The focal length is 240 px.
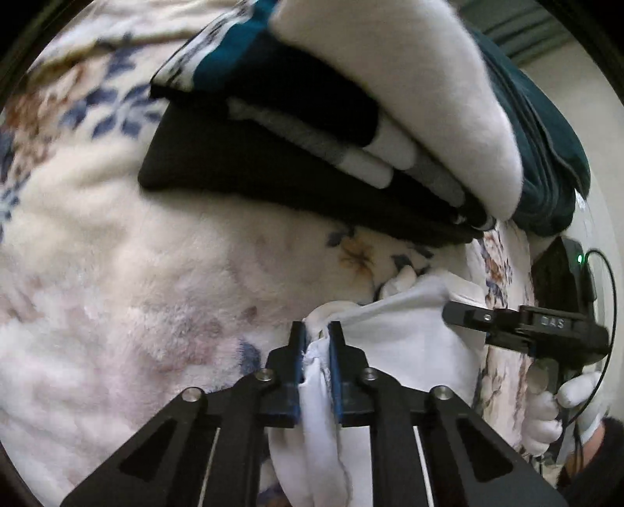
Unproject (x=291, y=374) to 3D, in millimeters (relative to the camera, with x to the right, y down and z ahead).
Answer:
(-8, 40, 80)

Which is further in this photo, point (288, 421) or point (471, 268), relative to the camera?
point (471, 268)

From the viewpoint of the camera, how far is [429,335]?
140mm

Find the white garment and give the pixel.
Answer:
(406, 351)

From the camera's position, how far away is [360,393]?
7.2 centimetres

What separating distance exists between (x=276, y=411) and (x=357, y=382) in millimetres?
30

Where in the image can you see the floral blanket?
(129, 273)

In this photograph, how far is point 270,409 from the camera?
0.212 feet

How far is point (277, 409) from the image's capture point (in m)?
0.07

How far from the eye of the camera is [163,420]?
0.168 ft

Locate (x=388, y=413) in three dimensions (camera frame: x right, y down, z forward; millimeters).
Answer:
(22, 44, 59)

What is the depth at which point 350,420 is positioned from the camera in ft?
0.21

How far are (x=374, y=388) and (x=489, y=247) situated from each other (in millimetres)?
305

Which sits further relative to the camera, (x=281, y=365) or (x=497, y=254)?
(x=497, y=254)

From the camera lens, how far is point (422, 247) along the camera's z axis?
178 millimetres

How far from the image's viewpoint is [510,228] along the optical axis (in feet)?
1.26

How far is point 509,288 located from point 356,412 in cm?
38.7

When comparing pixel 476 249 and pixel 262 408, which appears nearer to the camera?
pixel 262 408
